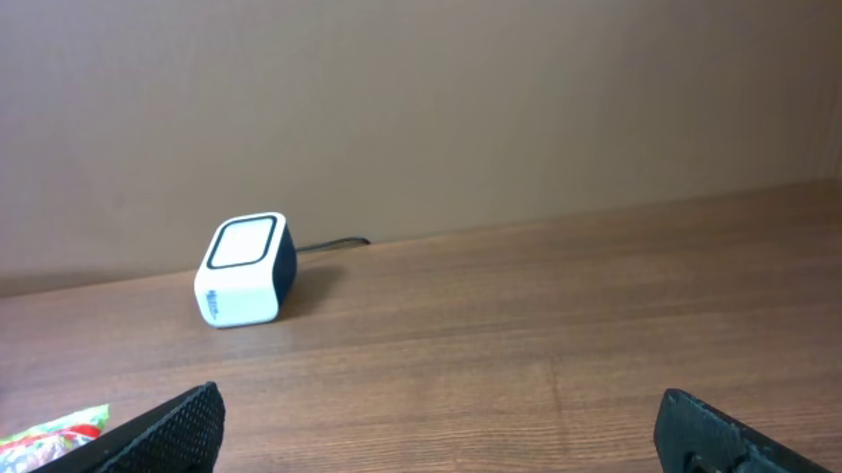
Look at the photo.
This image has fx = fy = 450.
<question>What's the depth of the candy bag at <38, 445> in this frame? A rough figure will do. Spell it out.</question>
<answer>thirty-three centimetres</answer>
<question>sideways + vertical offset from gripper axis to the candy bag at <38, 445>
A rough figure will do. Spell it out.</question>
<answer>left: twenty-nine centimetres / down: twenty centimetres</answer>
